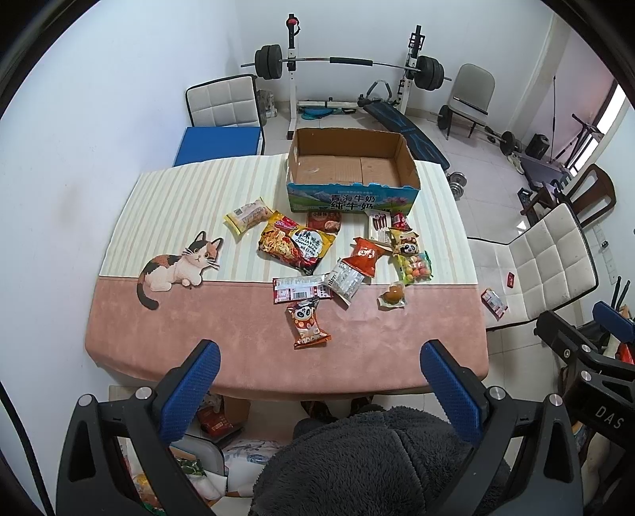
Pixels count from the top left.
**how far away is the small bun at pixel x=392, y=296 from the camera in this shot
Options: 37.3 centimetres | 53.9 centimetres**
53.9 centimetres

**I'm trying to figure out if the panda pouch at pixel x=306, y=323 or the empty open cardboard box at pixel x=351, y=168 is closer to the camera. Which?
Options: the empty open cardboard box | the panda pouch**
the panda pouch

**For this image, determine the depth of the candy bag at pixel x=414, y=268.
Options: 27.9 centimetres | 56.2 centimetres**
56.2 centimetres

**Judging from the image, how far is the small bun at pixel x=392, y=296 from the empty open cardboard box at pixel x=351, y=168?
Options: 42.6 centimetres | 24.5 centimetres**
42.6 centimetres

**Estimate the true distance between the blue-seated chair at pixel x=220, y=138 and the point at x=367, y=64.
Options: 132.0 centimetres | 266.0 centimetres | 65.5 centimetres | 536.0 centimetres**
132.0 centimetres

